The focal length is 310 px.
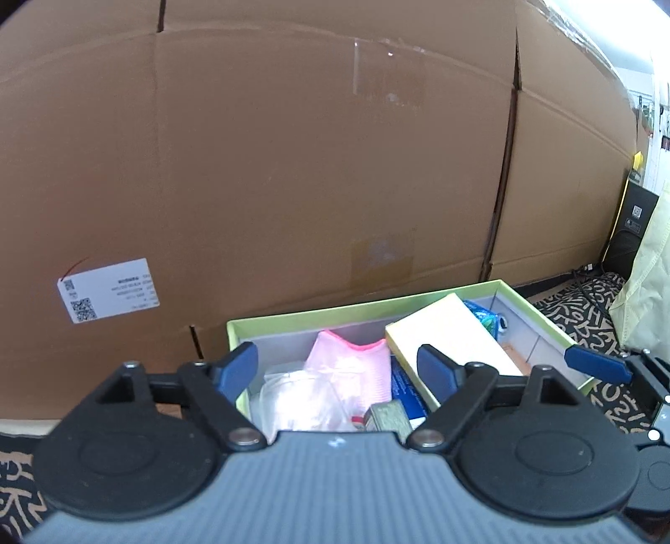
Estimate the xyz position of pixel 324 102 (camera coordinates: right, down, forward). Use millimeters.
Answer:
(-8, -116, 192)

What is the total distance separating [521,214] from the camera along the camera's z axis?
1.127ft

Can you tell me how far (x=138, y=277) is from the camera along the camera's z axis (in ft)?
0.62

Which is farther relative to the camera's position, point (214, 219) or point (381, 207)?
point (381, 207)

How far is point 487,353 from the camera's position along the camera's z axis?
0.699 feet

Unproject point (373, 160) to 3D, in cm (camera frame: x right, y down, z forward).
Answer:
(3.0, -8.6, 23.0)

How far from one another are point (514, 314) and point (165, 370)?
0.34 m

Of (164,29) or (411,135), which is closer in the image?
(164,29)

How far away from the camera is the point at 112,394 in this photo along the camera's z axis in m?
0.07

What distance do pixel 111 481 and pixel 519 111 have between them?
0.40m

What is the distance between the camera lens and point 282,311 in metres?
0.26

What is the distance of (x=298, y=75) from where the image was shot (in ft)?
0.58

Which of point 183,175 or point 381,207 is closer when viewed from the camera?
point 183,175

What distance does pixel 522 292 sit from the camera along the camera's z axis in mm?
425

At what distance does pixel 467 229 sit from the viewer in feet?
1.03

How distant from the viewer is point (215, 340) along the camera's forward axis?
24.0 cm

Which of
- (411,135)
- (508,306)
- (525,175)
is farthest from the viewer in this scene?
(525,175)

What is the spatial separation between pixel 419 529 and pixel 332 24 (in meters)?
0.25

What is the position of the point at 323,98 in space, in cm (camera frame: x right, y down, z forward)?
(-0.8, -11.9, 19.0)

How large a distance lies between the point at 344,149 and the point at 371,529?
22.1cm

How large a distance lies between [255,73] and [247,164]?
62 millimetres

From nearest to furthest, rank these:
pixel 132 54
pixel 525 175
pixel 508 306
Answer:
pixel 132 54, pixel 508 306, pixel 525 175

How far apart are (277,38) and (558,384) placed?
229mm
